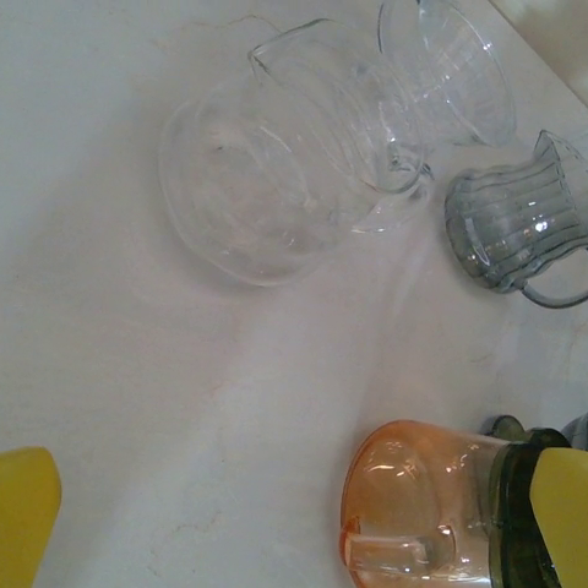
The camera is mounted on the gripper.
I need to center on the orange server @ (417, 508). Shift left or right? Right.
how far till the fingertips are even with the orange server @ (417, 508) 3.3 inches.
